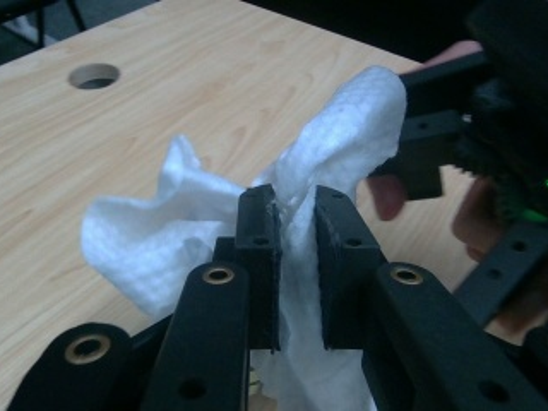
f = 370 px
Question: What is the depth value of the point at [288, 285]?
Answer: 9.4 centimeters.

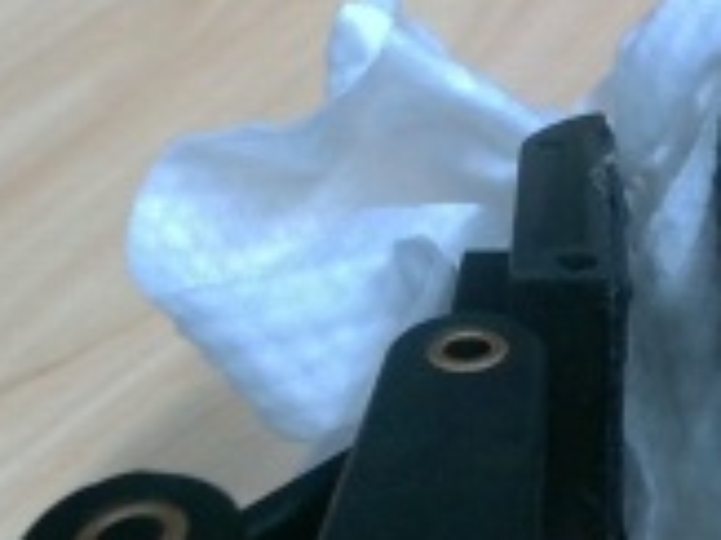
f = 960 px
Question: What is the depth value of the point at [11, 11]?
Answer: 30.0 centimeters.

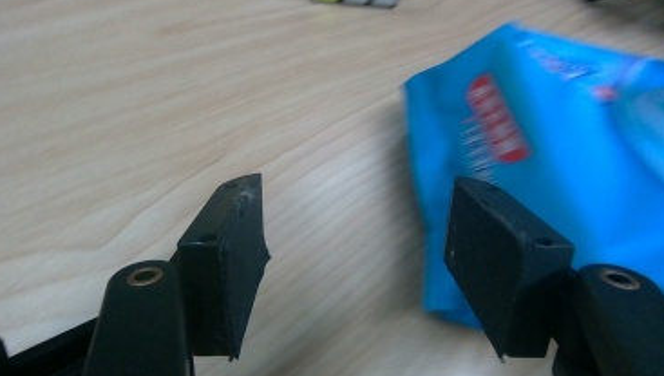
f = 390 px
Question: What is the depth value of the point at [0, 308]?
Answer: 12.6 centimeters.

